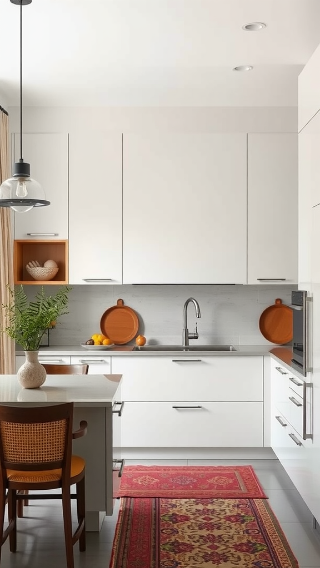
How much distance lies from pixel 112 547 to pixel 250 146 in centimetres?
320

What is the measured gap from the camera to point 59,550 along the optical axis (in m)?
3.14

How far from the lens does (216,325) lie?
209 inches

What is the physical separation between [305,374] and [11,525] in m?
1.78

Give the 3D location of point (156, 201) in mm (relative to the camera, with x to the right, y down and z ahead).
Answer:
(-25, -677, 4891)

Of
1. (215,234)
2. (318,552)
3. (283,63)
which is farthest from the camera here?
(215,234)

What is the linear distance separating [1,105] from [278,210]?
2348 mm

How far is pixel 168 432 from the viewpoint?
15.4ft

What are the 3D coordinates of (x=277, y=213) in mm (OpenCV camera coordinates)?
(955, -576, 4879)

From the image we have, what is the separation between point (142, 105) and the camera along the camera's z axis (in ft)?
16.1

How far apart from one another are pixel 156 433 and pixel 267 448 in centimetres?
91

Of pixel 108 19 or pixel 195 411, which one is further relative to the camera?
pixel 195 411

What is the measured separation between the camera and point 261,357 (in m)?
4.70

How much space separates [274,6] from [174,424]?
3025mm

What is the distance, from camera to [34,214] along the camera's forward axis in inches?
193

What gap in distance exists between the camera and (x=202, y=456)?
15.7 ft

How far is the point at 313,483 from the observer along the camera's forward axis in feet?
10.7

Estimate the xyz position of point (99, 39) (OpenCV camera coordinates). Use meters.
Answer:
(-0.37, -1.47, 3.61)

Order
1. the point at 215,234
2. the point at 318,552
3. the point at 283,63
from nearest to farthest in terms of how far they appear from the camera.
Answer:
the point at 318,552 → the point at 283,63 → the point at 215,234

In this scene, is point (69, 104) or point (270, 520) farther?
point (69, 104)

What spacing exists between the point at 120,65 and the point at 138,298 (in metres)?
2.04

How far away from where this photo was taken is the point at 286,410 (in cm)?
404

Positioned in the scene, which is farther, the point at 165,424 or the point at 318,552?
the point at 165,424
